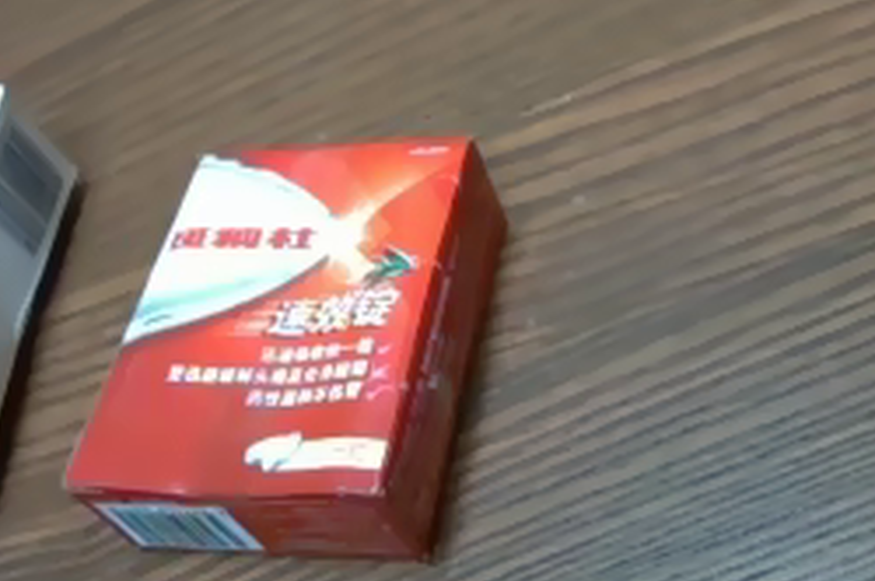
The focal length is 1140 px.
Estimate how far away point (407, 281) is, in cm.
22.8
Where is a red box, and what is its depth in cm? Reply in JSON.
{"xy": [271, 425], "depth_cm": 21.8}
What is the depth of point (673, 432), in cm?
22.5
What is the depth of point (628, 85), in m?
0.282
